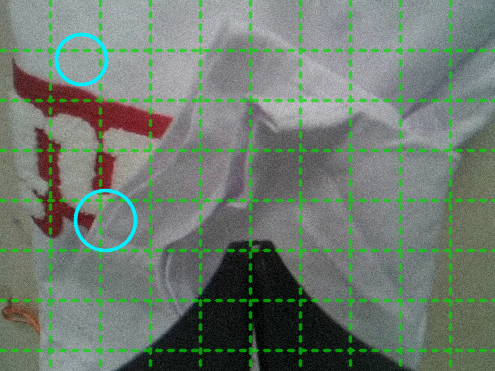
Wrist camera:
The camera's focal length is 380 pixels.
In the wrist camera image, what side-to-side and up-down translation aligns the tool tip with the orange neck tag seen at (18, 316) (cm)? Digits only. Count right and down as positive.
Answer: -17.7, +14.0
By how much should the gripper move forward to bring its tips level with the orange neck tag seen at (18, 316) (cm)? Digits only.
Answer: 13.7
